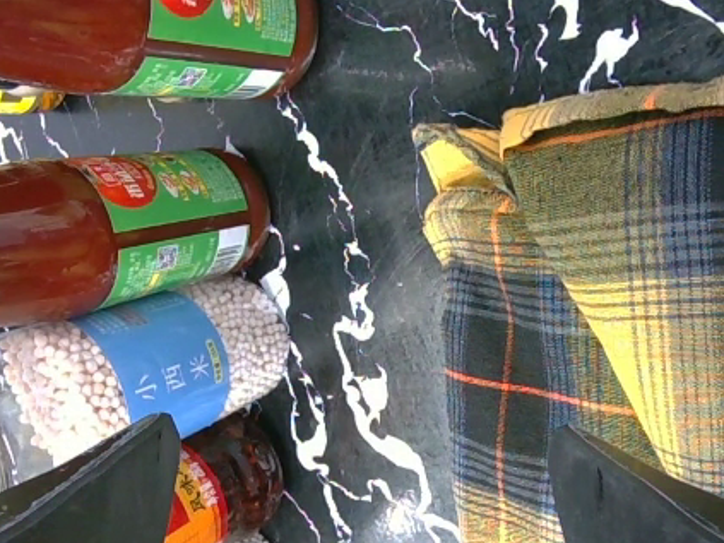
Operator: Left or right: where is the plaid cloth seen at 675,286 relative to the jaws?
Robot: right
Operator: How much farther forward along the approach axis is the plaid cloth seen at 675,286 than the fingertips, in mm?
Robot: 35 millimeters
